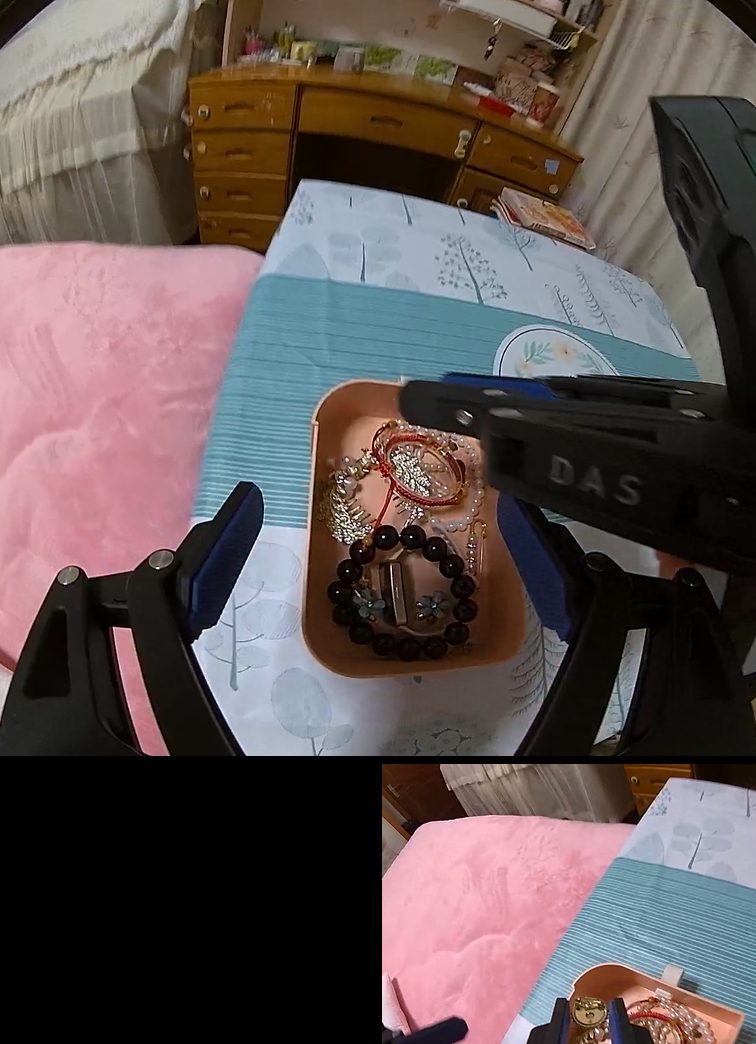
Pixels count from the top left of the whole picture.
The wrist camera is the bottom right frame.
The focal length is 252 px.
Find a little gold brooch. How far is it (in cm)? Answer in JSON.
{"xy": [589, 1013], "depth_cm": 12.5}
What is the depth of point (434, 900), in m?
0.718
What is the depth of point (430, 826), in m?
1.175
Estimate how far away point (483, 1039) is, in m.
0.414
